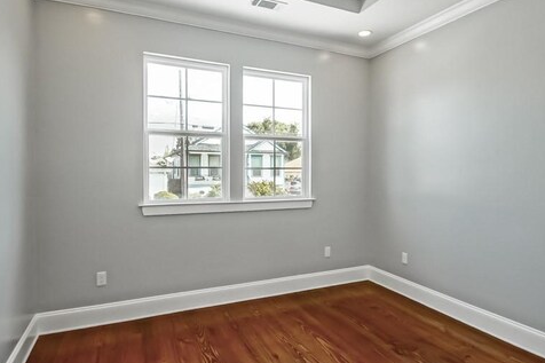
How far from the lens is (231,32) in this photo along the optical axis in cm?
329

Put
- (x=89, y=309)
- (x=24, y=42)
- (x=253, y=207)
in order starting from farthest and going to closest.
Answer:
(x=253, y=207) → (x=89, y=309) → (x=24, y=42)

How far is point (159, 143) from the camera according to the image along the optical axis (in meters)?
3.17

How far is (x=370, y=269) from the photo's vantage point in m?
4.00

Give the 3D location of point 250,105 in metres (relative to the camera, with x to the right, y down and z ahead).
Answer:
(-0.22, -0.77, 3.49)

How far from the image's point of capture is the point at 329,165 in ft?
12.6

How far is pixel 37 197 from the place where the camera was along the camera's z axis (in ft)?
9.05

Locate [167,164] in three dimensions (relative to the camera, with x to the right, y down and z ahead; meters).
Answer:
(-0.94, -0.16, 3.21)

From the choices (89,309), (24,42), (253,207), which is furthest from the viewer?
(253,207)

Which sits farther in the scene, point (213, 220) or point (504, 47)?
point (213, 220)

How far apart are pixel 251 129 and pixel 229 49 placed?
80cm

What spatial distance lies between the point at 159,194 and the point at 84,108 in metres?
0.92

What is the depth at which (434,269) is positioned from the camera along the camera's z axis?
125 inches

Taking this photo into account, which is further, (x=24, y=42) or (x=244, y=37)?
(x=244, y=37)

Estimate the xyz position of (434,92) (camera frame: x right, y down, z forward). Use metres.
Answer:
(1.53, -0.84, 3.13)

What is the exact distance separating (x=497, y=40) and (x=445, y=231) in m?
1.64

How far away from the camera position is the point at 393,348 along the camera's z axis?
2513 mm

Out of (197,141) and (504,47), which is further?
(197,141)

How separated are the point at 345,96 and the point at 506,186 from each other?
1.92 metres

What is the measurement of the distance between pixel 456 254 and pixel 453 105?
1.31 metres

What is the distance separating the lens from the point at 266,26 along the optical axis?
335 centimetres

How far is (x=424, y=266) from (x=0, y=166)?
133 inches

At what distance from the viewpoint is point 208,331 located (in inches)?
111
